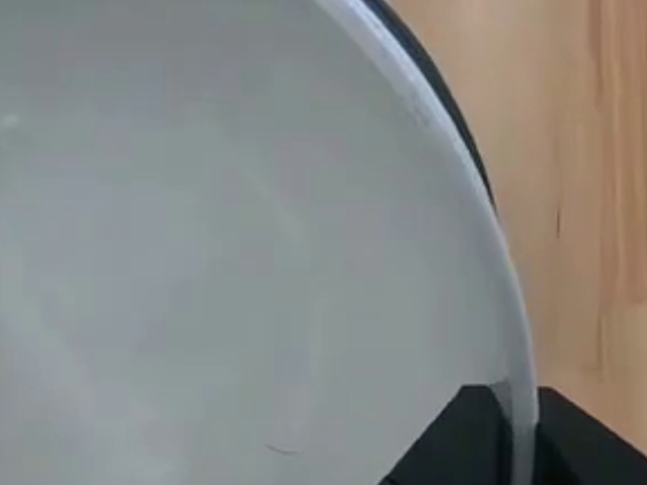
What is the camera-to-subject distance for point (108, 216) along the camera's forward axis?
0.486ft

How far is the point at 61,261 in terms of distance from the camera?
0.151 meters

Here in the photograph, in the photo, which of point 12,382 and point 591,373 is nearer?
point 12,382

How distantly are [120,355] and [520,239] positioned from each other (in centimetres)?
13.4

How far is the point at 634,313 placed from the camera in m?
0.225

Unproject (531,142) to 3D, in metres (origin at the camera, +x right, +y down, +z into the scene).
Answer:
(0.068, -0.033, 0.236)

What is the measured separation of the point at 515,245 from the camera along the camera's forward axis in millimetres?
233

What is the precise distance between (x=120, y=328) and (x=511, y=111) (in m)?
0.146

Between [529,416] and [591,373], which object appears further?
[591,373]

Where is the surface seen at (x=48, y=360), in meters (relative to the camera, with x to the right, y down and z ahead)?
(-0.053, 0.024, 0.154)

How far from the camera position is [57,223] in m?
0.150

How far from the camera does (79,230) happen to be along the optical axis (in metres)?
0.150

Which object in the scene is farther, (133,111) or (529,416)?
(133,111)

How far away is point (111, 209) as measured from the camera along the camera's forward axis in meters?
0.148

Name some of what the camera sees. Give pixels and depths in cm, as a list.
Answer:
- white bowl [73, 266]: 15.1 cm

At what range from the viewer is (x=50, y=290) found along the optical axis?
0.500ft

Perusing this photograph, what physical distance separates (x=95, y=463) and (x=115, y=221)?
0.049 metres

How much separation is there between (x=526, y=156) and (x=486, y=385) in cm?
14.1
